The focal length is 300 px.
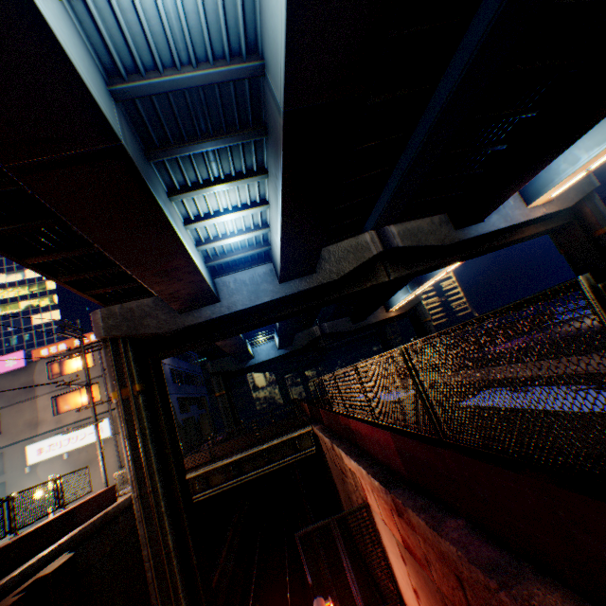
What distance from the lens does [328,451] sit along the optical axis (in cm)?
1399

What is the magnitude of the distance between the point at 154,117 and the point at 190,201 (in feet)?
10.9

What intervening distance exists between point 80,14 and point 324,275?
13.1 meters

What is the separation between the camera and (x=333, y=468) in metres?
14.4

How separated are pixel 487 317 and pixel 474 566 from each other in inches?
96.1

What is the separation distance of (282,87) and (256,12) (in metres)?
1.59

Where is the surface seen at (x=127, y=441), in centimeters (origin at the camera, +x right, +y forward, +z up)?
(-811, 1399, -641)

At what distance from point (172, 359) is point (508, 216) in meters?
32.2

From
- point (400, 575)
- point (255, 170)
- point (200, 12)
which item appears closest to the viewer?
point (200, 12)

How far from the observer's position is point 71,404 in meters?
25.4

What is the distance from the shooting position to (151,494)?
13469 millimetres

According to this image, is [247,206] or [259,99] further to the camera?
[247,206]

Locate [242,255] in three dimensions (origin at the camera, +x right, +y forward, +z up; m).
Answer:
(-2.94, 14.81, 2.34)

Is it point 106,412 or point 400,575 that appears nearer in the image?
point 400,575

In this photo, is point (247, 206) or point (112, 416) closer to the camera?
point (247, 206)

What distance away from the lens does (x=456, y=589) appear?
393 centimetres

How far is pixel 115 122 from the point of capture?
19.3 ft

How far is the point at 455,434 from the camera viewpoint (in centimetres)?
334

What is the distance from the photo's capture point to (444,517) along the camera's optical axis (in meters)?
3.76

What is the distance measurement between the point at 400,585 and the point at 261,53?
13124 millimetres

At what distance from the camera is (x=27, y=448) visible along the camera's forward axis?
23.5m

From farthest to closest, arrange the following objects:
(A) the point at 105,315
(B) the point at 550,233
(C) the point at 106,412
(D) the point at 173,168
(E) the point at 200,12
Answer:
(C) the point at 106,412 > (B) the point at 550,233 > (A) the point at 105,315 > (D) the point at 173,168 > (E) the point at 200,12

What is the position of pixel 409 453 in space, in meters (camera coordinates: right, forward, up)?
(1.63, 4.64, -2.30)
